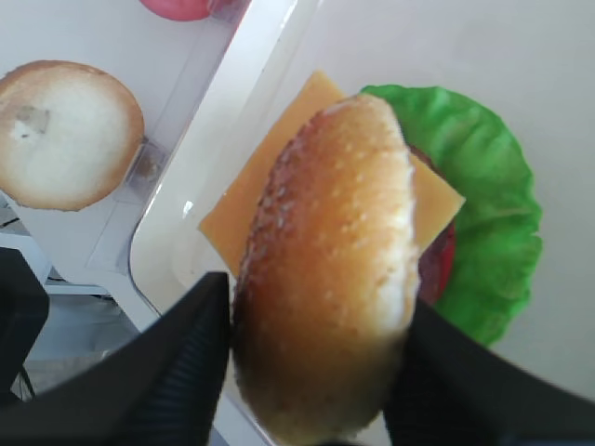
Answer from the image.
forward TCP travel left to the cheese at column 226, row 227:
3.1 inches
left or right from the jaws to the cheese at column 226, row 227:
left
